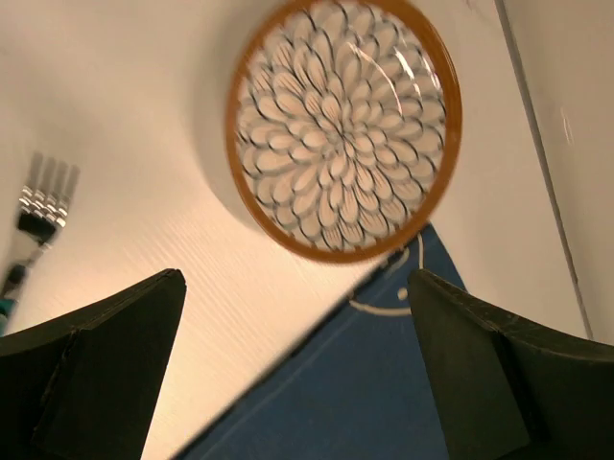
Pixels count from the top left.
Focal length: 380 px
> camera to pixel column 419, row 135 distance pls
Roughly 0.327 m
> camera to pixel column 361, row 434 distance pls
Roughly 0.412 m
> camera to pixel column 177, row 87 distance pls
Roughly 0.254 m
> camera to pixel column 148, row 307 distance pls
Roughly 0.118 m
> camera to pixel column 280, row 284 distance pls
Roughly 0.325 m
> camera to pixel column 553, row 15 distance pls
Roughly 0.342 m
